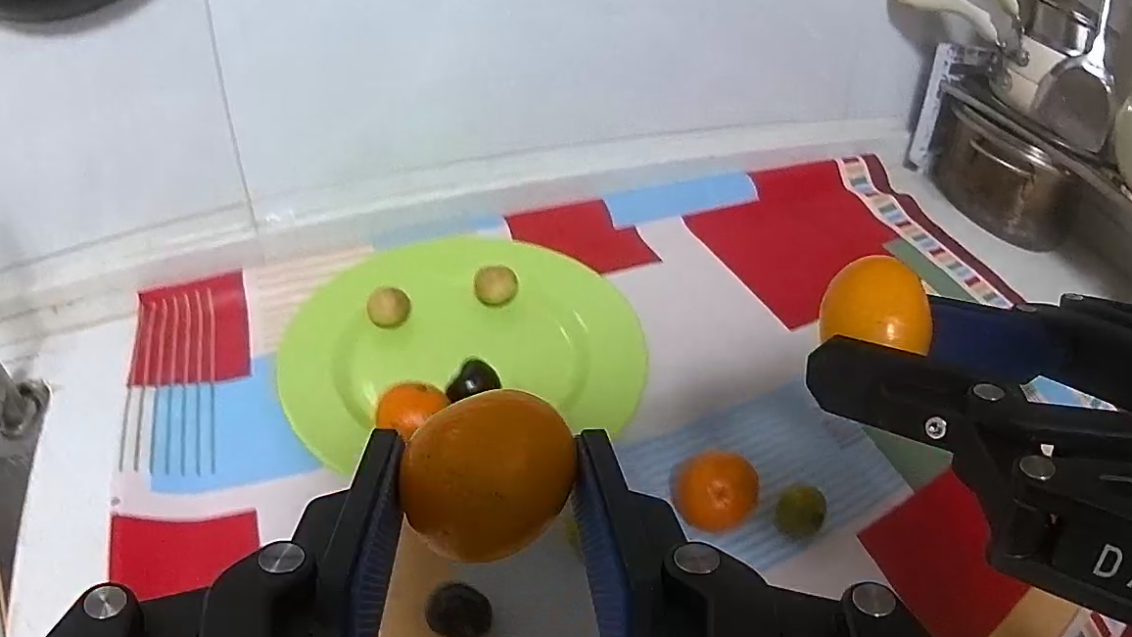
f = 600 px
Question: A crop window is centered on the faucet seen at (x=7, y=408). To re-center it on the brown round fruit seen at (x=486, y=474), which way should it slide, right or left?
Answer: Right.

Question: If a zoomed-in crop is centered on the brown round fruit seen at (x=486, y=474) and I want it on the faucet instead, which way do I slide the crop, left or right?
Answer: Left.

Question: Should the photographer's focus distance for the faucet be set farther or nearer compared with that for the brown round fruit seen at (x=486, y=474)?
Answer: Farther.

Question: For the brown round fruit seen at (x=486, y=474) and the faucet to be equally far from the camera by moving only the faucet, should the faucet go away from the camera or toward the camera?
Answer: Toward the camera.

